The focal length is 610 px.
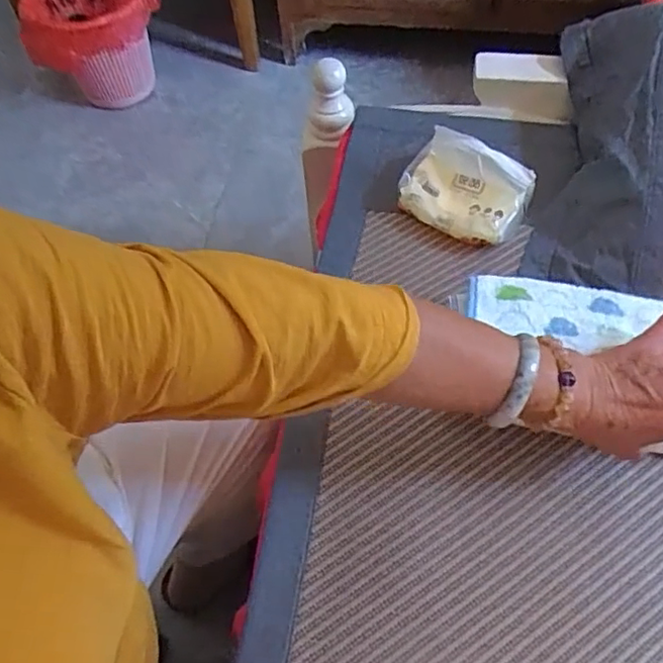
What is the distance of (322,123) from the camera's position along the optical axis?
80.7 cm

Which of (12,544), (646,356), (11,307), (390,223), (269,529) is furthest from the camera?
(390,223)

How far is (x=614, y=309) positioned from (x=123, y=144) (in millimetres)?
1348

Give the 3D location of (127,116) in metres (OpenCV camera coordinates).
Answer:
(-0.524, -0.553, 1.568)

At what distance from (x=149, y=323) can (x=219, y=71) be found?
149.4 centimetres

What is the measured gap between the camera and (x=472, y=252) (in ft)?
2.131

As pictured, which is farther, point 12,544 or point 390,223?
point 390,223

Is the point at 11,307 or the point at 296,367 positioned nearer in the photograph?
the point at 11,307

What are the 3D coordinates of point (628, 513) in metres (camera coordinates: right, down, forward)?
(0.249, 0.153, 0.505)

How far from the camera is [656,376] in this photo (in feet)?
1.430

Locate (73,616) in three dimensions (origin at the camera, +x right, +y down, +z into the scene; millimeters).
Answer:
(-133, 147, 314)

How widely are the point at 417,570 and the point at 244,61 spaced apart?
1.479 m

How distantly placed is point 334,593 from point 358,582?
2.1 centimetres

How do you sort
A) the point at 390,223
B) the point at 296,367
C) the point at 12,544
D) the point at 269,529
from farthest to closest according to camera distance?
the point at 390,223
the point at 269,529
the point at 296,367
the point at 12,544

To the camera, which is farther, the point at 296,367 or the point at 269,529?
the point at 269,529

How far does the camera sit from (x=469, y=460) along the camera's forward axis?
531 mm

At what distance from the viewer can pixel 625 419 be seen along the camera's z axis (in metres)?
0.434

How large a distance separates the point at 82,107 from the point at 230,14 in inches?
17.40

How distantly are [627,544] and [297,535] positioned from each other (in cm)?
27.1

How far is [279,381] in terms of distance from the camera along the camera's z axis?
0.347 m

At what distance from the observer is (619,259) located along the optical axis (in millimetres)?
579

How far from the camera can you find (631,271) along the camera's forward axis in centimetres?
57.3

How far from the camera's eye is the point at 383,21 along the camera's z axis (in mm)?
1510
